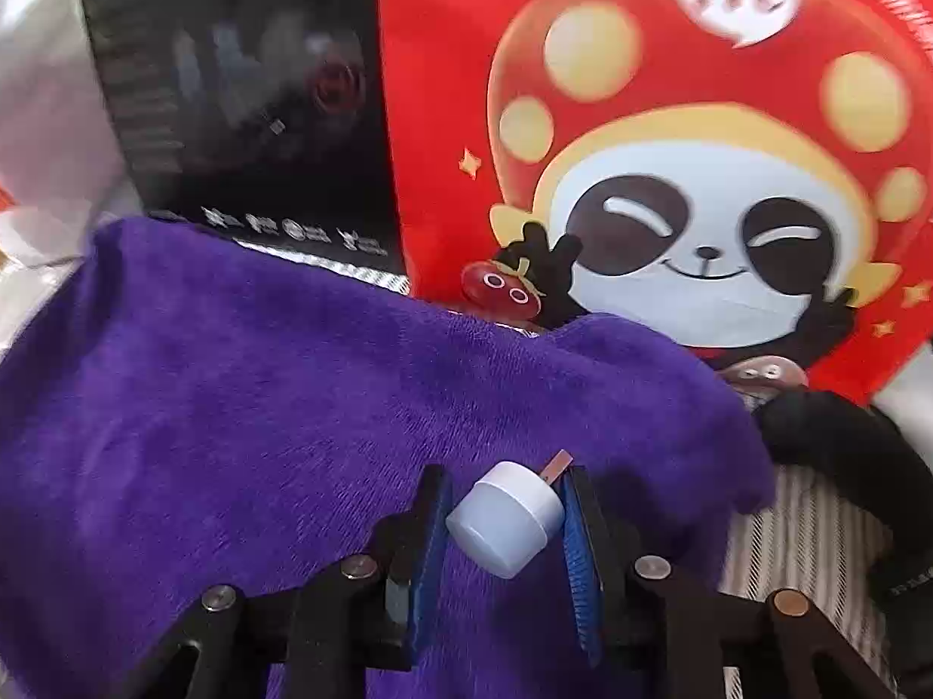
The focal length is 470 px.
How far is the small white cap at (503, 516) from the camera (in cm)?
11.1
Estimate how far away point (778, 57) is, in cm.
8.8
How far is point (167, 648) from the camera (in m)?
0.05
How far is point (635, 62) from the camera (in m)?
0.10
